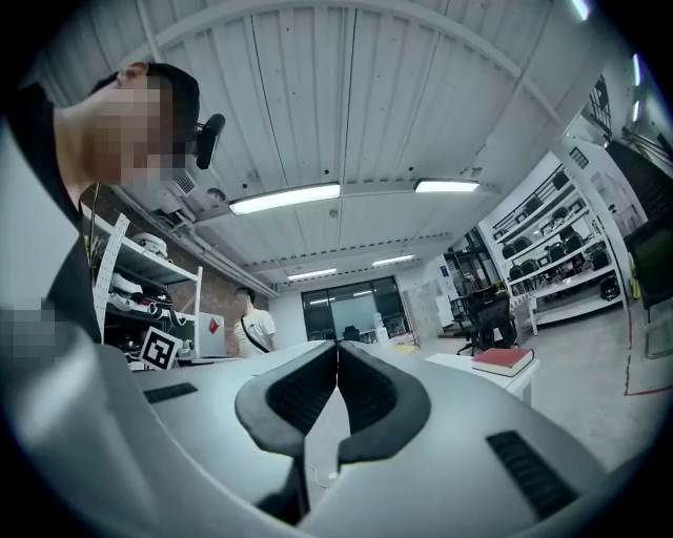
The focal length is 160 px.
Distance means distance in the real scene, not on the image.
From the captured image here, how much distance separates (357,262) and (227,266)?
332.2cm

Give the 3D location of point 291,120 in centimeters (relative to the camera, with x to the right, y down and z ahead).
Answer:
(-43.6, -137.2, 117.1)

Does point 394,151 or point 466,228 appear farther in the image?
point 466,228

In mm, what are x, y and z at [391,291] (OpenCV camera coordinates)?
(1707, 855, 4847)

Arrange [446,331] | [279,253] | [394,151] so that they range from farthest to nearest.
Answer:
[446,331] > [279,253] > [394,151]

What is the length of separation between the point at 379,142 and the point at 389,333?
4.781 meters

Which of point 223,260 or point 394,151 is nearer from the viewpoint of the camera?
point 394,151

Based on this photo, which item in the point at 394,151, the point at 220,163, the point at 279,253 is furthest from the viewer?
the point at 279,253

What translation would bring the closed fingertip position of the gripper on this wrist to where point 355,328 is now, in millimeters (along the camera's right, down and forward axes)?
(552, 1859, 4444)

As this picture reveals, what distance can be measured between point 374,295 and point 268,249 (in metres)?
3.327

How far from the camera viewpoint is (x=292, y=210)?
2.375m

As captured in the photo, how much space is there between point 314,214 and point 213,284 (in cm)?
234.8

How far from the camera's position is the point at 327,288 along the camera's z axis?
4893 mm

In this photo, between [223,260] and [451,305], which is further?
[451,305]

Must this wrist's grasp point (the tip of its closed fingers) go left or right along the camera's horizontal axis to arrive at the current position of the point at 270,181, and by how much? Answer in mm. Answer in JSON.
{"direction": "left", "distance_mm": 829}

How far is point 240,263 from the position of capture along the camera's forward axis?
3.538m

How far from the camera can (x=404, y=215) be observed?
119.56 inches

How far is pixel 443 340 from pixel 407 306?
1519 millimetres

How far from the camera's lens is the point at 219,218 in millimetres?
1831

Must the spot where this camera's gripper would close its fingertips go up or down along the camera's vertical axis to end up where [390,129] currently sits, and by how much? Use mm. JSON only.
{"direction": "up", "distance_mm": 1548}

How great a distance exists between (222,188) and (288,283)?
3.530m

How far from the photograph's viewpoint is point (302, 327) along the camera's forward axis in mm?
4522

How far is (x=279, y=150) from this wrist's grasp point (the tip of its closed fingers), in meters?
1.948

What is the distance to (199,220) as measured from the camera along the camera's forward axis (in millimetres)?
1797

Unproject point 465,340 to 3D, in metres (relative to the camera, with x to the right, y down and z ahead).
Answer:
(3.213, 1.929, 3.147)

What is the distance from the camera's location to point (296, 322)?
4.566m

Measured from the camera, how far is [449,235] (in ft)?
13.582
